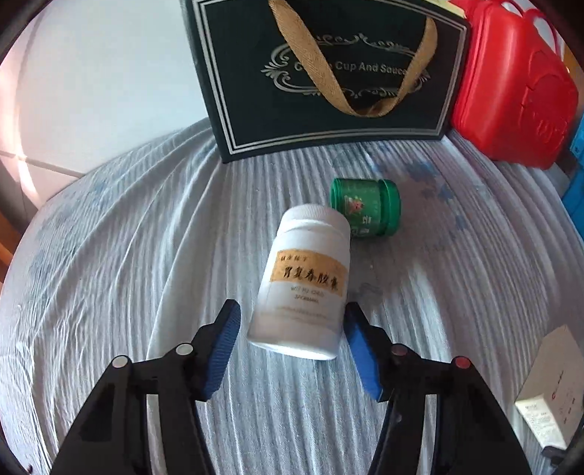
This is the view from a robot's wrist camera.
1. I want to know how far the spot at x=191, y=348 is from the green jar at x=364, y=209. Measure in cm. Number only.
11.8
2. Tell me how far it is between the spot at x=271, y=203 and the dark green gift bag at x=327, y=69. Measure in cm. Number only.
12.0
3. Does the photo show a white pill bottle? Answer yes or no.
yes
